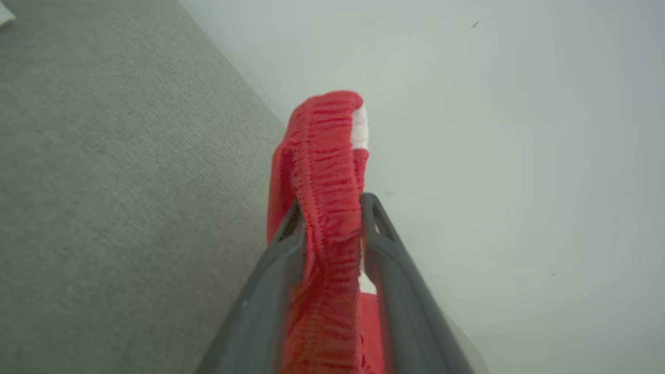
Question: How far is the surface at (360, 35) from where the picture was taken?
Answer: about 39.5 centimeters

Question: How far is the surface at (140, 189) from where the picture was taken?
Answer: about 14.9 centimeters

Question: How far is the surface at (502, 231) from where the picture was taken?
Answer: about 53.7 centimeters

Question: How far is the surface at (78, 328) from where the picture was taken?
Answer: about 10.4 centimeters

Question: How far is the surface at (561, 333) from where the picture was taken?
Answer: about 67.1 centimeters

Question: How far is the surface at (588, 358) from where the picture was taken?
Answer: about 71.4 centimeters

